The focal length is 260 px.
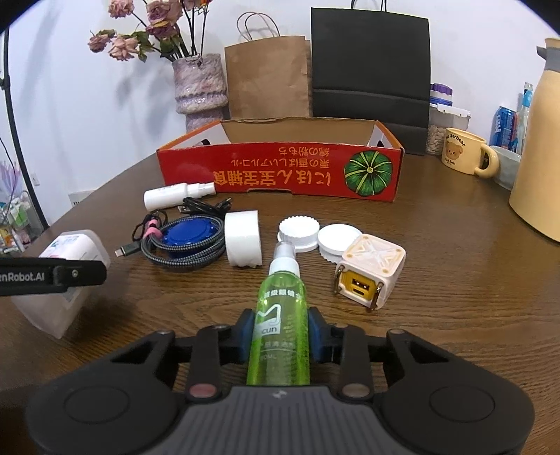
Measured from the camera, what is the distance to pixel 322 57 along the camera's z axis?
0.42 metres

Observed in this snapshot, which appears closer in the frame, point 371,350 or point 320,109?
point 371,350

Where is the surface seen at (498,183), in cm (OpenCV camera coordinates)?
(44.2, -14.1, 37.8)

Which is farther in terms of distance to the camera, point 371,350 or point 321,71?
point 321,71

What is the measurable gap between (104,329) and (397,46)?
2.119ft

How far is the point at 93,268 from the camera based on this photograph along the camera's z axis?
5.56 inches

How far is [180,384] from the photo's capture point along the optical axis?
5.02 inches

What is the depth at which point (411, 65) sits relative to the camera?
1.251ft

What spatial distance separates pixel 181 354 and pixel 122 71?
0.95 meters

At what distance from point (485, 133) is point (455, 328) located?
678 millimetres

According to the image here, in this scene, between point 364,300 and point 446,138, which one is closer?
point 364,300

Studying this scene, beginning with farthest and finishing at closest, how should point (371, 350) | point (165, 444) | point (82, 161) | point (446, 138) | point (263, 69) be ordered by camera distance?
point (82, 161)
point (263, 69)
point (446, 138)
point (371, 350)
point (165, 444)

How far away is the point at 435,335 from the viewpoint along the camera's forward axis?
6.06 inches

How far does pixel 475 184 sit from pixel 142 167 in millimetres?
704

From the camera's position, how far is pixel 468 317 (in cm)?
16.1

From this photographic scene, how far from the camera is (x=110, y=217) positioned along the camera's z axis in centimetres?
32.8

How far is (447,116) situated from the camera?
0.43m

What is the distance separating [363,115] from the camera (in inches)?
18.85

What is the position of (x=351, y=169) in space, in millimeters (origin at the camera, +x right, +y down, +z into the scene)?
(83, -99, 291)

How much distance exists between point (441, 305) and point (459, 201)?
8.87 inches

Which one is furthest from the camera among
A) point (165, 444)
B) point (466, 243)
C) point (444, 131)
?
point (444, 131)

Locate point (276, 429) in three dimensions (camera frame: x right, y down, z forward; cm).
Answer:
(-0.1, 3.6, 4.4)

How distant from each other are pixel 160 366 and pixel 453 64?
78.0cm
